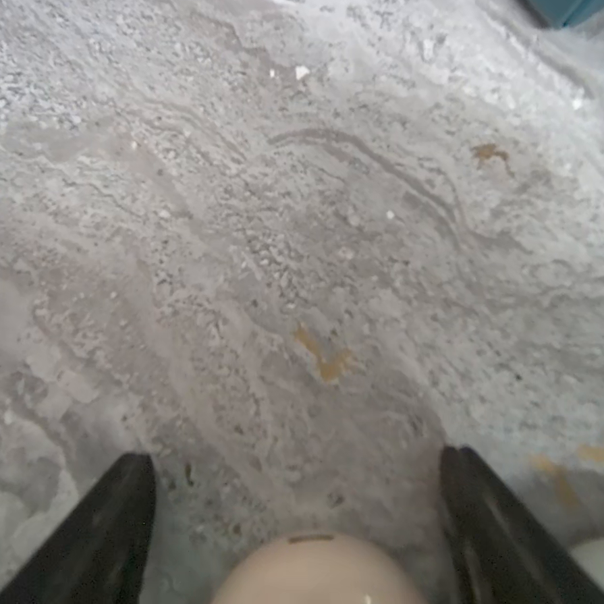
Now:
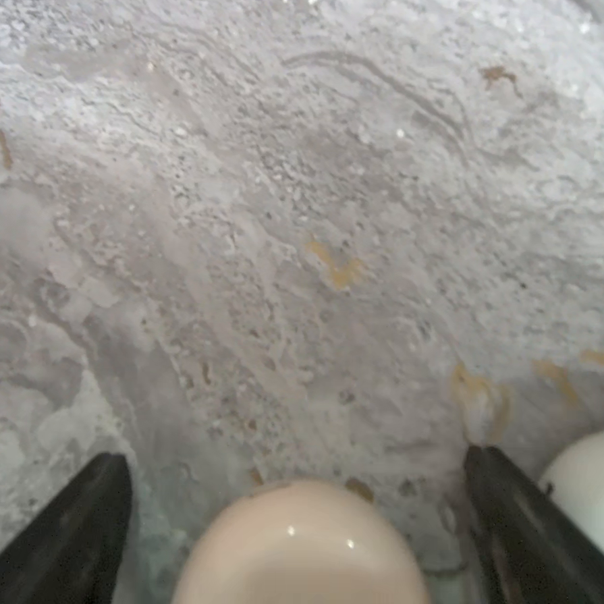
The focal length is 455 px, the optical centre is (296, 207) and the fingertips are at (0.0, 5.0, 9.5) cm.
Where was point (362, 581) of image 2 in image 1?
out of view
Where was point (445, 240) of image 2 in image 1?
[437, 329]
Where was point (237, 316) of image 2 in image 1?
[222, 412]
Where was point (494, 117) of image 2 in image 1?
[486, 197]
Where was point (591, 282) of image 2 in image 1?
[588, 373]
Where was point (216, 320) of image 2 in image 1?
[199, 416]
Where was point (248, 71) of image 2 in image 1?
[234, 150]
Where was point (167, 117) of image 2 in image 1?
[151, 198]
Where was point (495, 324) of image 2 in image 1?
[490, 418]
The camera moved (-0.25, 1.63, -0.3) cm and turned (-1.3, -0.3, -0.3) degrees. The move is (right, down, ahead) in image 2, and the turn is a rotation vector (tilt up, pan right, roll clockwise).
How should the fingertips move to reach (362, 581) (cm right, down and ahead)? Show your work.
In image 1: out of view, so can't triangulate
Estimated depth ~ 7.6 cm
Right of the camera ~ 1.1 cm
Down from the camera ~ 5.8 cm
From the fingertips = (right, down, depth) - fingertips = (1.1, 5.8, 7.6) - (0.0, 5.0, 9.5) = (1.1, 0.8, -1.9) cm
If I closed now, would that point be between the fingertips? yes
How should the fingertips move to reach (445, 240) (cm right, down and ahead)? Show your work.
In image 1: (437, 329)
Lens distortion: small
Without the rotation = (437, 329) rotated by (1.3, 0.3, 0.3) degrees = (438, 319)
Parallax in y = 319 - 240 = 79 px
Pixels from centre = 319 - 207 = 112 px
Depth = (focal length * move down - pixels from centre * move ahead) / parallax = (455 * 1.63 - 112 * (-0.3)) / 79 = (741.65 - (-33.6)) / 79 = 775.25 / 79 = 9.8 cm
Right of the camera = (x - centre x) * depth / focal length = (445 - 296) * 9.8 / 455 = 3.2 cm
Down from the camera = (y - centre y) * depth / focal length = (240 - 207) * 9.8 / 455 = 0.7 cm
From the fingertips = (right, down, depth) - fingertips = (3.2, 0.7, 9.8) - (0.0, 5.0, 9.5) = (3.2, -4.3, 0.3) cm
If I closed now, would that point be between the fingertips? no
